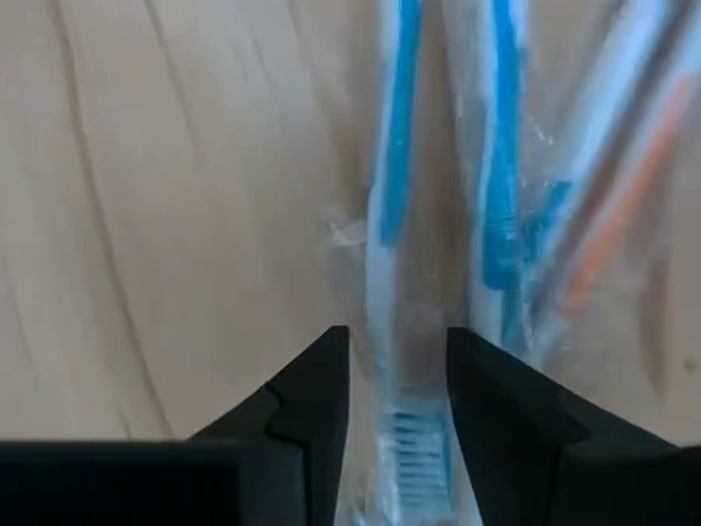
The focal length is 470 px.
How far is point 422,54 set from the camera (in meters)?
0.106

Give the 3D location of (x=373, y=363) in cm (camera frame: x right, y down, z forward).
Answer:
(0.6, 2.5, 11.7)

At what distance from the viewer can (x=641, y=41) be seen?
0.102 meters

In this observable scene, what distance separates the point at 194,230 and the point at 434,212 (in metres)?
0.055

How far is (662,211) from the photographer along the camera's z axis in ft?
0.389

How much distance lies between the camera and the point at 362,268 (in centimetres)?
11.4

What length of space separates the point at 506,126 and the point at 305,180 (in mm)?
48

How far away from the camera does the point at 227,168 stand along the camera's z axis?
0.106m

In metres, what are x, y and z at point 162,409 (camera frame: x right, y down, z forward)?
(-0.046, 0.036, 0.115)

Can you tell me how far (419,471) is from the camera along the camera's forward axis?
120 millimetres

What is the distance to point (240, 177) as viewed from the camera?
0.107 metres

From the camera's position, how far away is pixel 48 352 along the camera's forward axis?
109 mm

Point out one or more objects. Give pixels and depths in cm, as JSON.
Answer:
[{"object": "blue-and-white wrapped toothbrush", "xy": [389, 219], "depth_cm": 11.1}]

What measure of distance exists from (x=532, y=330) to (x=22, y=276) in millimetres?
118

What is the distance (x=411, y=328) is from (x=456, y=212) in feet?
0.098
